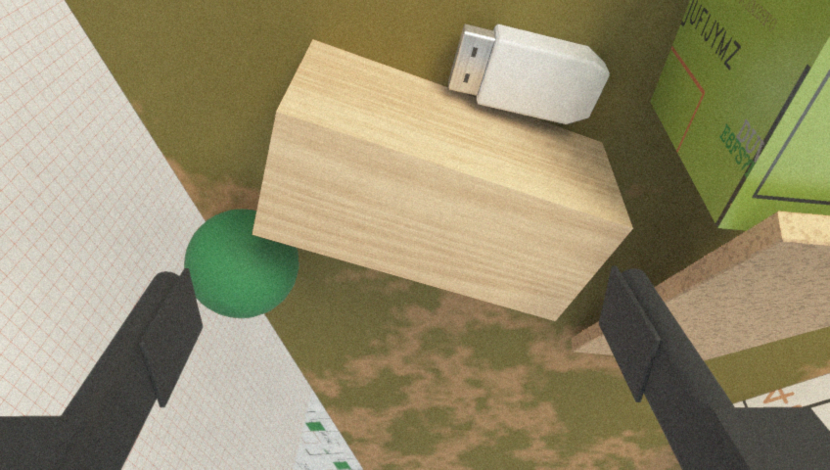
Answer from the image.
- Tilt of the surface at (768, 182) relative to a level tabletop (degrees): 0
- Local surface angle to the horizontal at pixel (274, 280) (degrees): 53
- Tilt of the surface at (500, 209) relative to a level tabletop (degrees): 0
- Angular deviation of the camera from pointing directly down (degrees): 42
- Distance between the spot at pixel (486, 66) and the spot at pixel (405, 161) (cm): 4.1
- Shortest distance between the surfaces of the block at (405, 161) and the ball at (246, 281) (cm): 2.0
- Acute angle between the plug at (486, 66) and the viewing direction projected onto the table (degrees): 82
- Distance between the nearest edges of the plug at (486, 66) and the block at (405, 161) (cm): 0.3
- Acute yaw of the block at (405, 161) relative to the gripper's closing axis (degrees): 18
